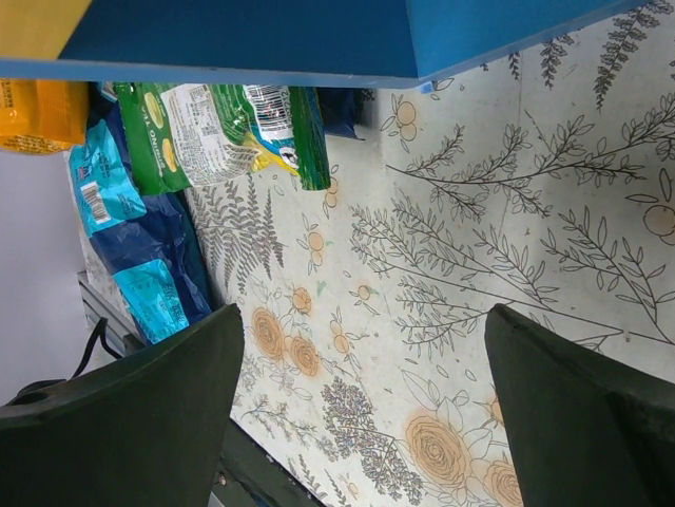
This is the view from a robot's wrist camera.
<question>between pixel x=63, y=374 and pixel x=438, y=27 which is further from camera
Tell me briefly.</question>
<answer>Of pixel x=63, y=374 and pixel x=438, y=27, the one with the larger depth is pixel x=63, y=374.</answer>
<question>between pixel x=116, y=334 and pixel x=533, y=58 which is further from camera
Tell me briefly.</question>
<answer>Of pixel x=116, y=334 and pixel x=533, y=58, the one with the larger depth is pixel x=116, y=334.</answer>
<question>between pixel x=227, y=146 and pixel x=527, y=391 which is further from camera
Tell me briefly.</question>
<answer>Of pixel x=227, y=146 and pixel x=527, y=391, the one with the larger depth is pixel x=227, y=146.</answer>
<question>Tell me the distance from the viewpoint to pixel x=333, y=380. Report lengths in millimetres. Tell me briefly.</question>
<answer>From the viewpoint of this photo, pixel x=333, y=380 is 278 millimeters away.</answer>
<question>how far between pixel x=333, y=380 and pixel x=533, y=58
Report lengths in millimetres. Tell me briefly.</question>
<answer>The vector from pixel x=333, y=380 to pixel x=533, y=58 has a length of 204 millimeters.</answer>
